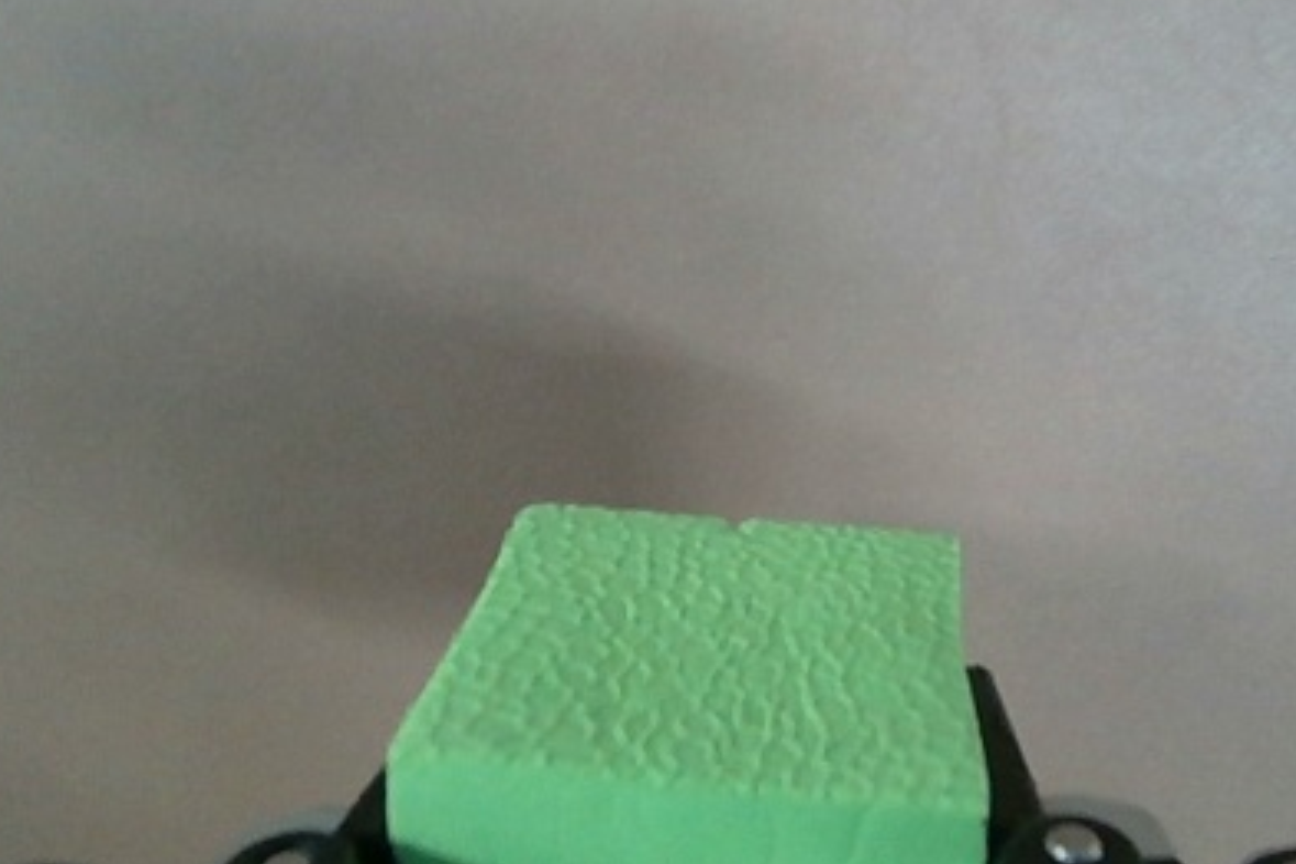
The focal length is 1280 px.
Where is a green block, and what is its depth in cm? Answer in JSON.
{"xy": [687, 763], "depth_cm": 12.3}
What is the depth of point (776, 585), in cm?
15.8
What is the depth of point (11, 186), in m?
0.26
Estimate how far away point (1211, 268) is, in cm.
25.6
